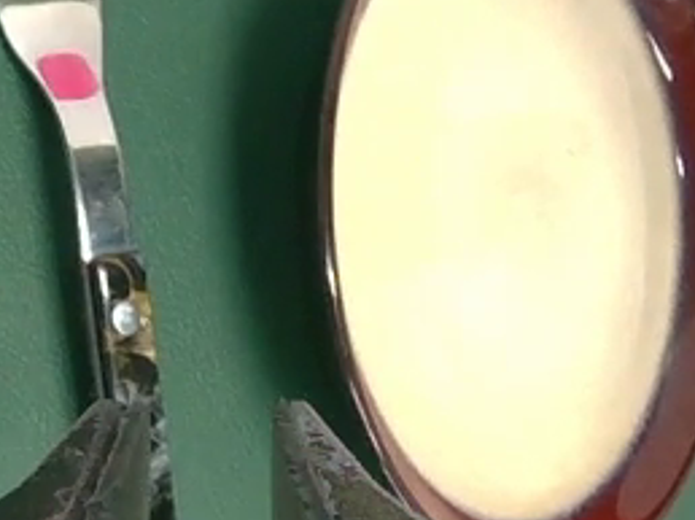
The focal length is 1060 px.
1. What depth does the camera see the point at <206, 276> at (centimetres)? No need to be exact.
~22 centimetres
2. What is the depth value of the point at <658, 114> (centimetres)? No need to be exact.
~36 centimetres
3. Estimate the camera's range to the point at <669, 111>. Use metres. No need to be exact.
~0.36 metres
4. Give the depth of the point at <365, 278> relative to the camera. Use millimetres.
~248 millimetres
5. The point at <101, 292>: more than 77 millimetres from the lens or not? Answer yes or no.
yes
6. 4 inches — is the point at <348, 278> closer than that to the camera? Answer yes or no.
no
